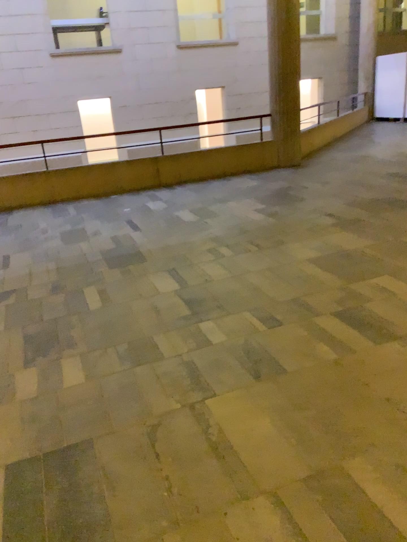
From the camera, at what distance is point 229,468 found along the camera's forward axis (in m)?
1.79

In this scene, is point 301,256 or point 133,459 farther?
point 301,256

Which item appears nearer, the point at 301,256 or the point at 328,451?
the point at 328,451

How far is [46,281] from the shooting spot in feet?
12.7

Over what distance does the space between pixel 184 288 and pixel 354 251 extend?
5.15ft

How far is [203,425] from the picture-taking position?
2025 millimetres

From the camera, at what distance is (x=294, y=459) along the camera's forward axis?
1794mm

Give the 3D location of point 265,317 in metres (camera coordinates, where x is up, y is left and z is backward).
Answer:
(-0.34, -0.41, -2.94)

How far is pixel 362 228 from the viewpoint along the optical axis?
4551 millimetres

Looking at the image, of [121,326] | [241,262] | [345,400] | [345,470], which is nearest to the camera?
[345,470]

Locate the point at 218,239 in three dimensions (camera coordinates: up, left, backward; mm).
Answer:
(265, -161, -4602)

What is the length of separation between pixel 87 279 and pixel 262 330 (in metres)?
1.76

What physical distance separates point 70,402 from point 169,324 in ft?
2.92

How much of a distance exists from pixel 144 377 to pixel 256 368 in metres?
0.61

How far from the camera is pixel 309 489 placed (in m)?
1.66

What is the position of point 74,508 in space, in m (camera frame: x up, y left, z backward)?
(-0.91, 0.48, -1.67)

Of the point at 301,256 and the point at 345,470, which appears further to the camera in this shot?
the point at 301,256

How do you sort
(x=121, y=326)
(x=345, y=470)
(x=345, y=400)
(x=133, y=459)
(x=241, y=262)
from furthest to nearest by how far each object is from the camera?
(x=241, y=262)
(x=121, y=326)
(x=345, y=400)
(x=133, y=459)
(x=345, y=470)

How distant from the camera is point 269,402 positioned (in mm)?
2141

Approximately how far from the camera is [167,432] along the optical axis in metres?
2.01

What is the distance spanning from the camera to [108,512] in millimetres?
1646

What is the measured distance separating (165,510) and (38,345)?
5.14ft

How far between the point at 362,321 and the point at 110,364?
61.0 inches
